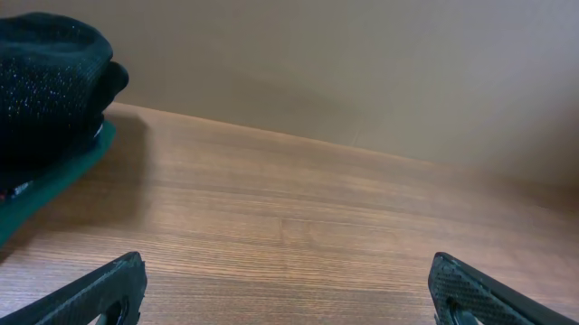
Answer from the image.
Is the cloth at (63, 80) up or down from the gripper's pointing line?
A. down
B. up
B
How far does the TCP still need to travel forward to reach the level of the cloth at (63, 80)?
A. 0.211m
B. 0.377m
A
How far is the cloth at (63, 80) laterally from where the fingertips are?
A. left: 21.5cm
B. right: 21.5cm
A
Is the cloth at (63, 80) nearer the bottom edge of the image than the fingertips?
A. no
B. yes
A
